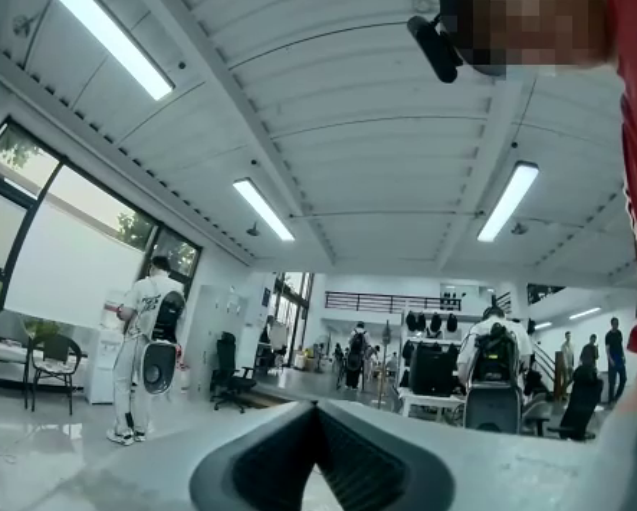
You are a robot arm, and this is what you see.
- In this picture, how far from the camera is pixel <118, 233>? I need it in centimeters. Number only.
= 233.0
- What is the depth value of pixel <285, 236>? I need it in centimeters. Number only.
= 291.1
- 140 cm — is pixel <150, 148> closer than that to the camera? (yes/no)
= no
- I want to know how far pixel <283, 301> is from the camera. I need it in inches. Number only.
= 179.5
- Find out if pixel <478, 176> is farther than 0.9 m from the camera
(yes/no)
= yes
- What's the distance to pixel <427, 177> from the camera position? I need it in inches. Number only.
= 81.3
